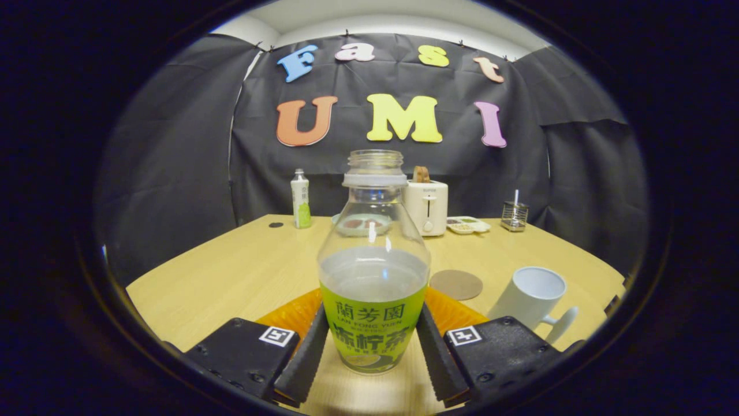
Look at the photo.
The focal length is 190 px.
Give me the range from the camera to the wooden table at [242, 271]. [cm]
27.7 centimetres
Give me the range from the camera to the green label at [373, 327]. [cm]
8.4 centimetres
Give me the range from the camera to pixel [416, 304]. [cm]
9.1 centimetres
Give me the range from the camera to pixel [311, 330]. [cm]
8.0 centimetres
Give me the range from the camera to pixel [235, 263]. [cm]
30.9 centimetres
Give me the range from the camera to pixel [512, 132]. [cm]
70.4 centimetres
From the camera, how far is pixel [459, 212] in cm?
77.8 centimetres
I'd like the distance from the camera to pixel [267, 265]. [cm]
31.9 centimetres
